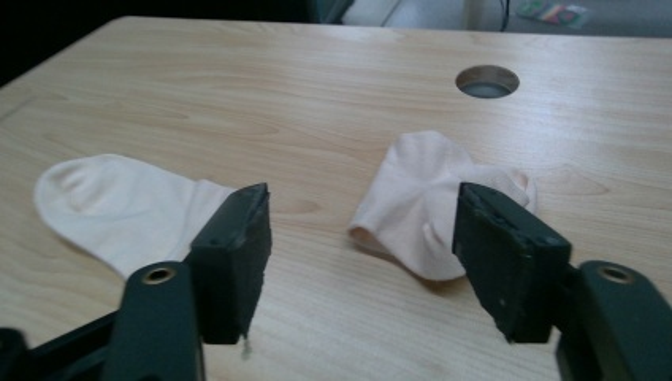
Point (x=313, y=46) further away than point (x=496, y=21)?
no

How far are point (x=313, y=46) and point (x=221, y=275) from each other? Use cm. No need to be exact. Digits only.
35

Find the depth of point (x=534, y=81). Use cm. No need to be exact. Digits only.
28

